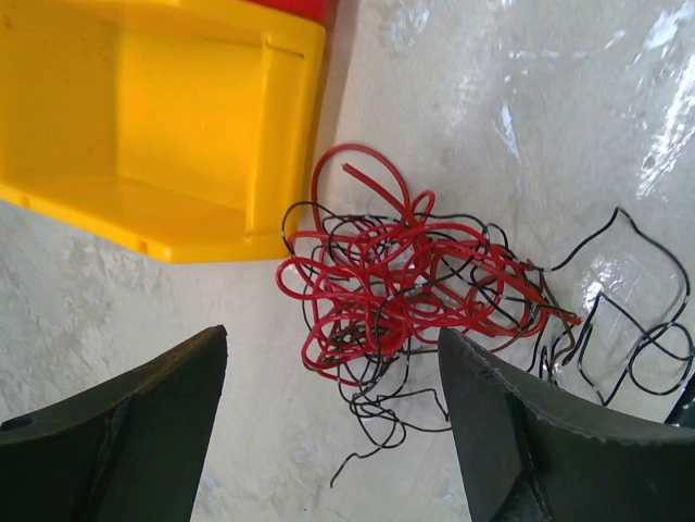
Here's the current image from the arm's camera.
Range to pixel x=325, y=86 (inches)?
9.2 in

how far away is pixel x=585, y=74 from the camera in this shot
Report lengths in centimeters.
18.6 cm

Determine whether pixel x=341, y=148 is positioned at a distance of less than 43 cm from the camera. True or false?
True

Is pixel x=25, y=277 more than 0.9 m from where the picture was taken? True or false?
False

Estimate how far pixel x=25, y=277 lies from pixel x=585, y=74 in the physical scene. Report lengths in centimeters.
46.5 cm

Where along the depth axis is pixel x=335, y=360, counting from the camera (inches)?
9.4 in

